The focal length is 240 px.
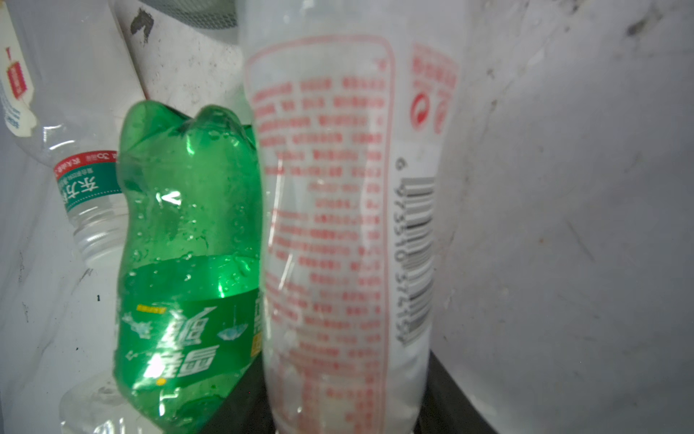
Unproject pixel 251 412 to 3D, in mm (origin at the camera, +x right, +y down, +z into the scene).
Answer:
(-25, 50, 65)

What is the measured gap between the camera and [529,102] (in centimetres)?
8.7

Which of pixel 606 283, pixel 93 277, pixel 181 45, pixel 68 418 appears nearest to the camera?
pixel 606 283

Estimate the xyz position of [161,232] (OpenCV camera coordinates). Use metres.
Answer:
(-0.067, 0.007, 0.089)

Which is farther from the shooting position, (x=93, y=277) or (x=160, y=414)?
(x=93, y=277)

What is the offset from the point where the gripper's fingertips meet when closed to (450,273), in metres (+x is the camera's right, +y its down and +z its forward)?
(0.043, -0.027, 0.004)

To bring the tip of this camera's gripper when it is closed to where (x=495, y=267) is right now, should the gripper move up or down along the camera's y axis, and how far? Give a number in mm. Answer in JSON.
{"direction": "up", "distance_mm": 31}

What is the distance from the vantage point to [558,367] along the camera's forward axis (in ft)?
0.28

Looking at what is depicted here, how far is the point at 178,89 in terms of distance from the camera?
169 mm

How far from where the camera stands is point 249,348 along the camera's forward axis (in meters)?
0.09

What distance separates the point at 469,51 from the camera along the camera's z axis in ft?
0.31

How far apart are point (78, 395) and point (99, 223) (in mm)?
85

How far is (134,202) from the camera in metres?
0.09

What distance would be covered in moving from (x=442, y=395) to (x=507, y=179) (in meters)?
0.07

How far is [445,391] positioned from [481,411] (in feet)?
0.15

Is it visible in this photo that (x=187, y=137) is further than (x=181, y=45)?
No

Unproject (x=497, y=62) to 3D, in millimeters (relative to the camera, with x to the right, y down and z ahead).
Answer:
(57, -52, 91)

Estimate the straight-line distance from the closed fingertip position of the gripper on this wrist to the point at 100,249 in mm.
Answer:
149

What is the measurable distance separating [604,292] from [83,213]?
24.1 centimetres

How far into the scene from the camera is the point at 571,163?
0.08 m

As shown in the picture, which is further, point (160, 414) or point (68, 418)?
point (68, 418)

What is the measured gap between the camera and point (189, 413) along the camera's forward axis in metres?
0.09

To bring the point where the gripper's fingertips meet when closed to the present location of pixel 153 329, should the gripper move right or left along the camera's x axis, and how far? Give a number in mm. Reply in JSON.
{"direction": "left", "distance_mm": 67}

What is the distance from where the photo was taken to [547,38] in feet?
0.28

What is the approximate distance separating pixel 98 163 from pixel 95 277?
6.09 inches

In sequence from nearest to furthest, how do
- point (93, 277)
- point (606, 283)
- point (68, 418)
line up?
point (606, 283), point (68, 418), point (93, 277)
